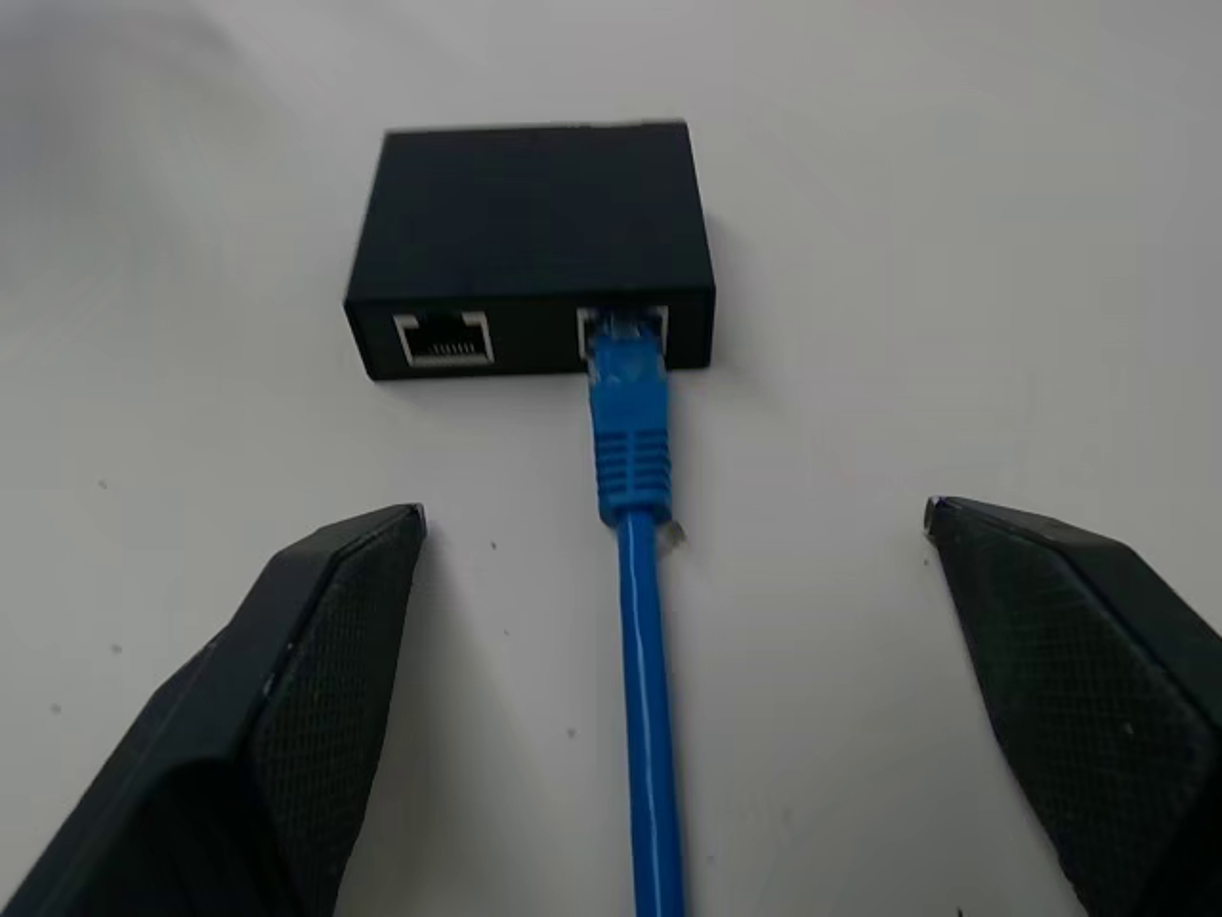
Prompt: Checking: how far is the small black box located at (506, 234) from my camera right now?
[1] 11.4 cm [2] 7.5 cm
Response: 1

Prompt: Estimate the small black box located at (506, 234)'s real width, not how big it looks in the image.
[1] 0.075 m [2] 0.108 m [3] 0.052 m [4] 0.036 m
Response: 3

